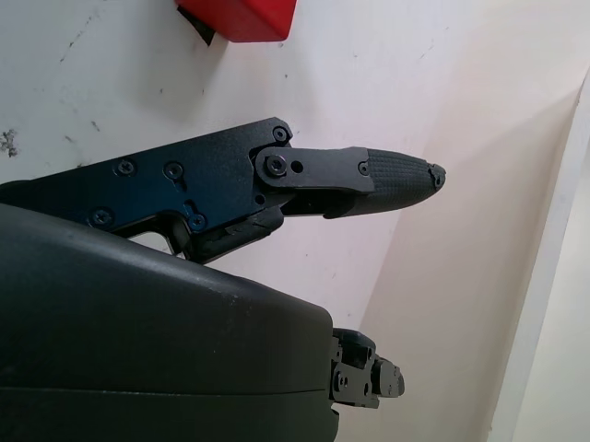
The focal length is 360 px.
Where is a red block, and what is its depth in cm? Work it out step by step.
Position in the image: (241, 17)
Endpoints: (190, 22), (291, 22)
Size in pixels = 291 - 190 = 101 px
Actual size ≈ 5.9 cm
Depth = focal length × actual size / size in pixels = 360 × 5.9 / 101 = 21.0 cm
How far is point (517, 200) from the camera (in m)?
0.616
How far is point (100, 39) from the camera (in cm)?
17.0
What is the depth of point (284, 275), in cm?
37.9
